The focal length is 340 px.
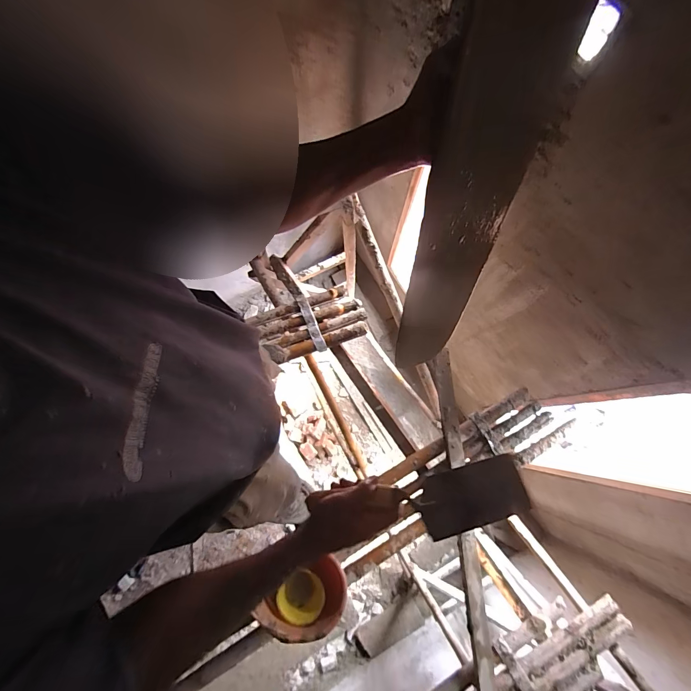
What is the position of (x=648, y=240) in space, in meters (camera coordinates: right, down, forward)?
(0.795, -0.275, 0.894)

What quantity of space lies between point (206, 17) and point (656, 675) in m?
2.92

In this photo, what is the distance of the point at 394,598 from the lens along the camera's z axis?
2383mm

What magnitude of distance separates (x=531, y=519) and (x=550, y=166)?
227.6cm

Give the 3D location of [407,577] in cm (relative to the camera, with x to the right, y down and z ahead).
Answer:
(43.5, 163.2, 239.7)

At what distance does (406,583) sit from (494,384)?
1.57 meters

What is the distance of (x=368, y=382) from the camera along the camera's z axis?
1361 millimetres

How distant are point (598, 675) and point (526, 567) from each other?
121.5cm

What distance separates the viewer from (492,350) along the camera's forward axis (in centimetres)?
185.0

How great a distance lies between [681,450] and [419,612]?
6.257 ft

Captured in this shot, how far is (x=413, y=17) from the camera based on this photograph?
112.0 cm

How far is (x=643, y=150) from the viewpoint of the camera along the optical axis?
2.588 ft

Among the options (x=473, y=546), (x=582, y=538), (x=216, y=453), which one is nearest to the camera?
(x=216, y=453)

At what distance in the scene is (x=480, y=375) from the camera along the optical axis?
206.8 cm

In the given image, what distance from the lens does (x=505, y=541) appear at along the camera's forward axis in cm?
233.0

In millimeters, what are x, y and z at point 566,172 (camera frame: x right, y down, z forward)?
(635, -498, 980)

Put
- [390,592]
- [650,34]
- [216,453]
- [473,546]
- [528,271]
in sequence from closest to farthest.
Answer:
[216,453] → [650,34] → [473,546] → [528,271] → [390,592]

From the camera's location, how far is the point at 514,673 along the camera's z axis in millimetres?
1055

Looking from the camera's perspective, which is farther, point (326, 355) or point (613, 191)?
point (326, 355)

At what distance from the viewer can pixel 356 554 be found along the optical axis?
1.17 m

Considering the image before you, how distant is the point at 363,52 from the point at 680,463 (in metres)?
2.62

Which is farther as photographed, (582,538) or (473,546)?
(582,538)

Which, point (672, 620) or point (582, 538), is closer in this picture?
point (672, 620)
